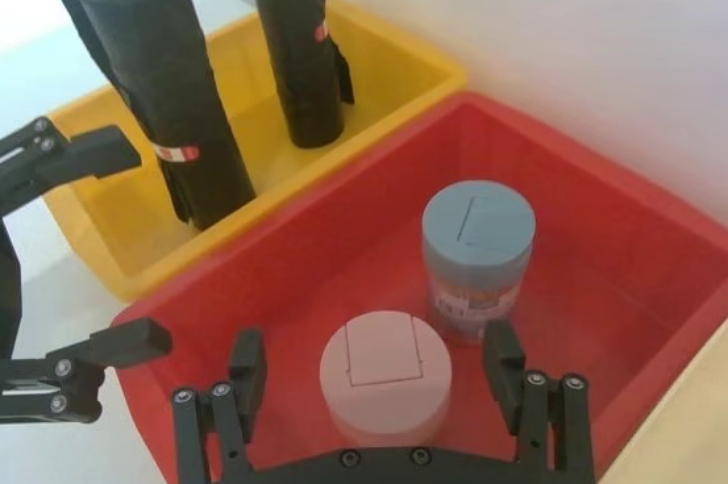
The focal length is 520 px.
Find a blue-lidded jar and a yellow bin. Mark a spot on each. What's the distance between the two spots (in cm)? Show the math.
Blue-lidded jar: pixel (478, 222), depth ~ 22.6 cm
Yellow bin: pixel (119, 222), depth ~ 35.0 cm
Offset across the image ~ 21.4 cm
Depth offset = 35.0 - 22.6 = 12.4 cm
Total distance = sqrt(offset across the image**2 + depth offset**2) = sqrt(21.4**2 + 12.4**2) = 24.7 cm
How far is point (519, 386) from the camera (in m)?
0.144
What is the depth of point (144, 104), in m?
0.258
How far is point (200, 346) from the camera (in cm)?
26.8
